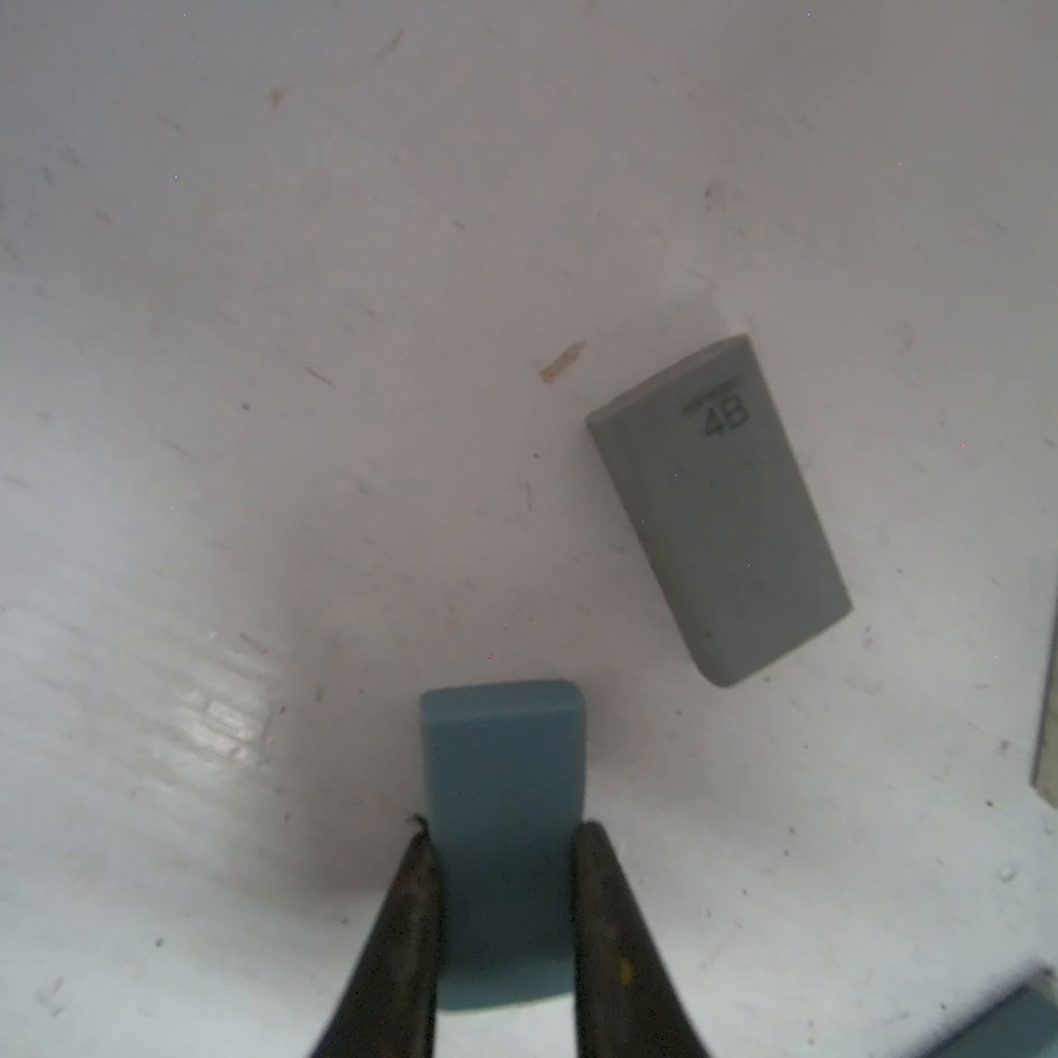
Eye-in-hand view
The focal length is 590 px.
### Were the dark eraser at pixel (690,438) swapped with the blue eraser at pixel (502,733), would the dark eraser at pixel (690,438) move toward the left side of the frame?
Yes.

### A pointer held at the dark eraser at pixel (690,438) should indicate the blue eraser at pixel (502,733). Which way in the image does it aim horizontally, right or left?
Left.

